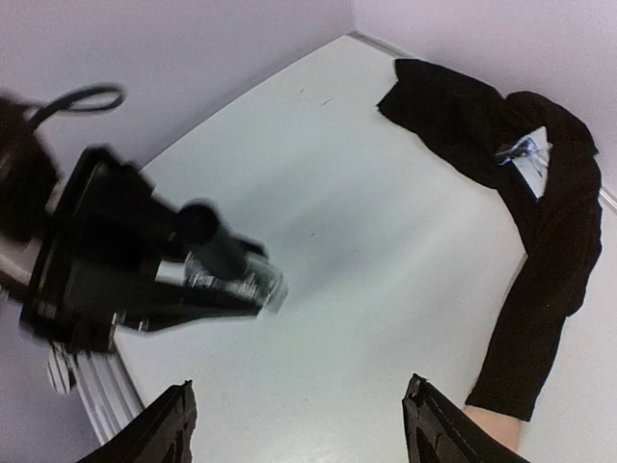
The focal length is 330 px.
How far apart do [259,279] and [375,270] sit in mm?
298

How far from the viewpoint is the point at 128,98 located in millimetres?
493

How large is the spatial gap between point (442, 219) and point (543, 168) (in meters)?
0.167

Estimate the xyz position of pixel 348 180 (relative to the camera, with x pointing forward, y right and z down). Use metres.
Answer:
(0.474, 0.068, -0.075)

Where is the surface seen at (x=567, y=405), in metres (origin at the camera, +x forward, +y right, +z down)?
(0.270, 0.319, 0.207)

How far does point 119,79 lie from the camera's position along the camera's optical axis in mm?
458

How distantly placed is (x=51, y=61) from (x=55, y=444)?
0.603m

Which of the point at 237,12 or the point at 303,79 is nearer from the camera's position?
the point at 237,12

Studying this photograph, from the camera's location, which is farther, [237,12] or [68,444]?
[237,12]

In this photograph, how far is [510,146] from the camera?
38.5 cm

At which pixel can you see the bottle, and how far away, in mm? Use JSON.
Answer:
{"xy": [236, 275], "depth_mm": 122}

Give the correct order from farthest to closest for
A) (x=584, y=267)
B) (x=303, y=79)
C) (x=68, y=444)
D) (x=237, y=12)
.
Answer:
(x=303, y=79) > (x=237, y=12) > (x=68, y=444) > (x=584, y=267)

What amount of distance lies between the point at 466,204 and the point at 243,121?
1.328 ft

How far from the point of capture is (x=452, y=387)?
0.321 m

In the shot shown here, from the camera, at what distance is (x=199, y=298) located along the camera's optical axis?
12.3 centimetres

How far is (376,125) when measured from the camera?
0.513 meters

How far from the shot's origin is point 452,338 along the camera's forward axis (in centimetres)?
34.6

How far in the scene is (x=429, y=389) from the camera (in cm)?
8.4
